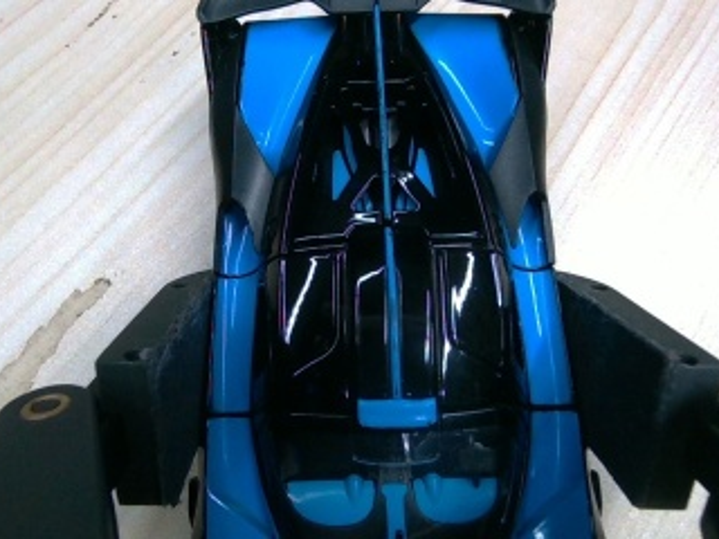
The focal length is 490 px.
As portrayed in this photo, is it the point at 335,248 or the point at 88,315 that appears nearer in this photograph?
the point at 335,248

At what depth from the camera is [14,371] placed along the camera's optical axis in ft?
0.35

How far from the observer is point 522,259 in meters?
0.08

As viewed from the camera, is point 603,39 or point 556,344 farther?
point 603,39

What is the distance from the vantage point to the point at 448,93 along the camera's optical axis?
0.09 metres

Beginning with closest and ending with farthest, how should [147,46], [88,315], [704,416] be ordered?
[704,416] < [88,315] < [147,46]

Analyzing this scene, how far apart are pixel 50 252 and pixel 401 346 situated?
0.09m

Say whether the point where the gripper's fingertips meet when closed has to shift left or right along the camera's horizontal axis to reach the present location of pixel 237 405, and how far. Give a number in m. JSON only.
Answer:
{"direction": "left", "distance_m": 0.024}

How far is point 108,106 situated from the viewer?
0.13 m

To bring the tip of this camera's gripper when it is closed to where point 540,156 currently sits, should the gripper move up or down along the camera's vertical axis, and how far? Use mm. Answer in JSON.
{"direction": "up", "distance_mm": 27}

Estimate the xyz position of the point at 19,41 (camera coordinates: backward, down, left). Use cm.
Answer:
(-13.3, -6.4, 9.6)

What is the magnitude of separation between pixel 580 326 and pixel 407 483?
3.7cm

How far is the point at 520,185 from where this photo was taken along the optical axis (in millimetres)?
83

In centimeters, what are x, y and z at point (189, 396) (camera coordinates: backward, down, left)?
(-7.3, 1.9, 2.6)

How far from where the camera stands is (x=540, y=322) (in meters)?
0.08

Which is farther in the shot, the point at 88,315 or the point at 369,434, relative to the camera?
the point at 88,315

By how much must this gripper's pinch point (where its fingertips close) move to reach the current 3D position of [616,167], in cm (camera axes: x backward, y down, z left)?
(-0.8, -3.3, -5.8)

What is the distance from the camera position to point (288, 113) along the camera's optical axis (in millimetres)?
85

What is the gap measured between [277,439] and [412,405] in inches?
0.85

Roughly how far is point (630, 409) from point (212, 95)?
0.280ft

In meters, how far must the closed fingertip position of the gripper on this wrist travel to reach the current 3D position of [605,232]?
0.06

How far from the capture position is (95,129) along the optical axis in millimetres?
125

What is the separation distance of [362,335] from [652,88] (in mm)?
108

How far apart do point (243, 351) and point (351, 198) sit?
0.03 metres

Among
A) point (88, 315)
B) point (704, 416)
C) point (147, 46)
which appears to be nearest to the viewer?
point (704, 416)

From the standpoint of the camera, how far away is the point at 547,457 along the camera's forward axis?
0.07 meters

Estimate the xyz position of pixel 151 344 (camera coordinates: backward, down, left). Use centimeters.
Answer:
(-6.5, 1.0, 2.8)
